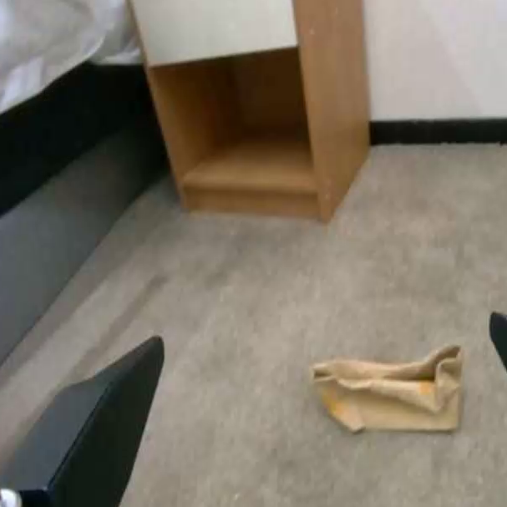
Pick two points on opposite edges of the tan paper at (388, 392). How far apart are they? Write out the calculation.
Real size ≈ 17.2 cm
Opposite edges: (321, 397), (460, 387)
Apparent size = √((460 - 321)² + (397 - 387)²) = 139 px
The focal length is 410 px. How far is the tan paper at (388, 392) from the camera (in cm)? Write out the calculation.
Distance from the camera = focal length × real size / apparent size = 410 × 17.2 / 139 = 50.7 cm
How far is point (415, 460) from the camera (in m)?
0.49
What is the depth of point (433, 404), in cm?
49.7
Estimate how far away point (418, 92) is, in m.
1.01
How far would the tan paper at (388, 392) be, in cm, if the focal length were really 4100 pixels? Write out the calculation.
Distance from the camera = focal length × real size / apparent size = 4100 × 17.2 / 139 = 507.3 cm
